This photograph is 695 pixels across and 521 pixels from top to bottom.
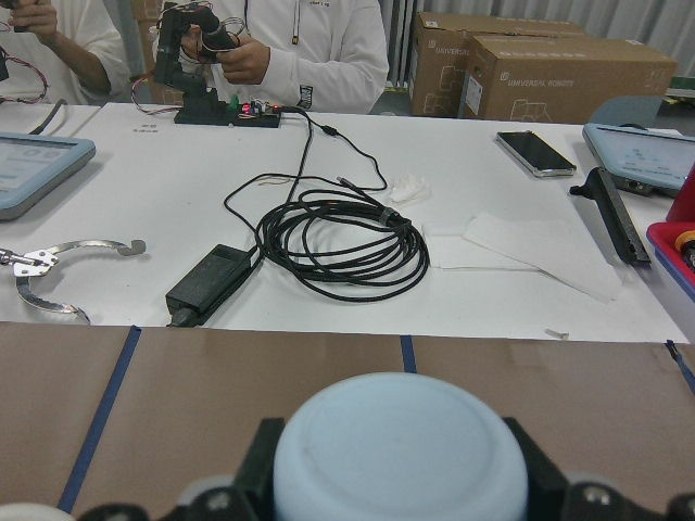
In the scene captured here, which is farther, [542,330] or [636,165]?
[636,165]

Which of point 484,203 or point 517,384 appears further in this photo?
point 484,203

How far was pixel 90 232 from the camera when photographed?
671mm

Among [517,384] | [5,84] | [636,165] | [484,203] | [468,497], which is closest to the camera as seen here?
[468,497]

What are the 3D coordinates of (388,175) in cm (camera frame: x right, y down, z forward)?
(5.8, -13.7, 83.7)

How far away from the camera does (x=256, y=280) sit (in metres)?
0.614

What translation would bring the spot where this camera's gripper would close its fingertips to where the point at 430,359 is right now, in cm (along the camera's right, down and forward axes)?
(5.5, 2.8, 27.2)

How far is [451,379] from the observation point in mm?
415

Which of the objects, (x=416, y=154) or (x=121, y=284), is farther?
(x=416, y=154)

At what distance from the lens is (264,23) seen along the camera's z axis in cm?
116.7

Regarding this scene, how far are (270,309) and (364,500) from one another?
48.0 cm

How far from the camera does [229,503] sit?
0.107 m

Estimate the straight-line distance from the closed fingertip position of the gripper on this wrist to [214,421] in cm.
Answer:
25.2

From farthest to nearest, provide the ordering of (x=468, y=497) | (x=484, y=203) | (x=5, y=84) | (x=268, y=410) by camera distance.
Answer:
(x=5, y=84), (x=484, y=203), (x=268, y=410), (x=468, y=497)

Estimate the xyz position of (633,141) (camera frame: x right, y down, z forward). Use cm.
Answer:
(51.3, -21.2, 91.8)

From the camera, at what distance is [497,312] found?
59.4cm

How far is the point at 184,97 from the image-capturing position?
0.945m

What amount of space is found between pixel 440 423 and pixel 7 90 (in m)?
1.170

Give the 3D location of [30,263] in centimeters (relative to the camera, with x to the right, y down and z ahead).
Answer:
(-37.7, 0.7, 58.5)

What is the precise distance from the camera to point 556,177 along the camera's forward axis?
85.8 cm

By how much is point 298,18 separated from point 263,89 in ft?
0.608

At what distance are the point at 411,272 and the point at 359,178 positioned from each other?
0.251 m

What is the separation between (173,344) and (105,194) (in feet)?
1.367

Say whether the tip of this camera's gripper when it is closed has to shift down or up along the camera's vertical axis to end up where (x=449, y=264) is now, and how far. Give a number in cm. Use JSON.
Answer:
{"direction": "up", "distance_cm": 5.1}

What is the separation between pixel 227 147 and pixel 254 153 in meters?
0.054

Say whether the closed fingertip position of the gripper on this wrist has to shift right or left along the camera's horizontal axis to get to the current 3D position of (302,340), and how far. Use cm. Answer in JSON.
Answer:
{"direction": "left", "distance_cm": 5.6}

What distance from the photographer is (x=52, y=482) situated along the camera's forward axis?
333 mm
